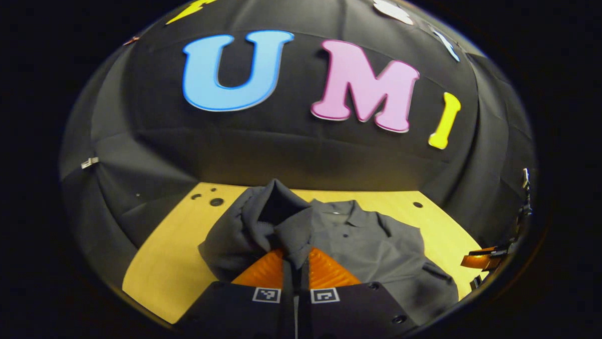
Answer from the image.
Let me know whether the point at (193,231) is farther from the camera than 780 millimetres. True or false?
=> False.
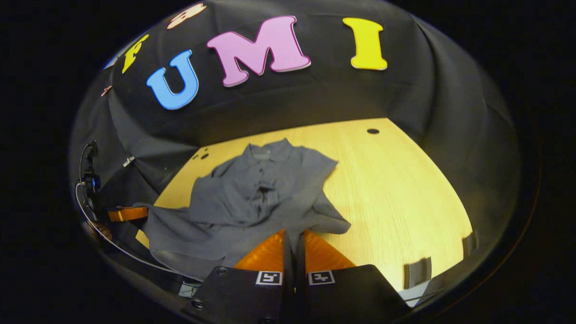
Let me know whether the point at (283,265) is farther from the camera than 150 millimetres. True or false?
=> False.
